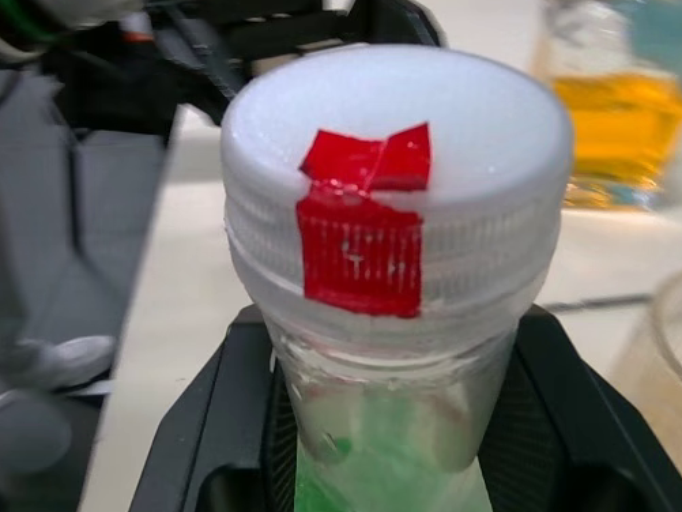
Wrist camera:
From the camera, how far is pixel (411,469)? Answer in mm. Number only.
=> 76
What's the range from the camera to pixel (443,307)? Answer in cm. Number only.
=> 5.6
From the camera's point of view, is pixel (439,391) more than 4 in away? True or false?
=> False
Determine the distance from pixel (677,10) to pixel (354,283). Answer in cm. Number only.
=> 30.7
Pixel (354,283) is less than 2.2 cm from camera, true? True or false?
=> False
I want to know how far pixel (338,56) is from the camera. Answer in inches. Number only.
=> 2.8
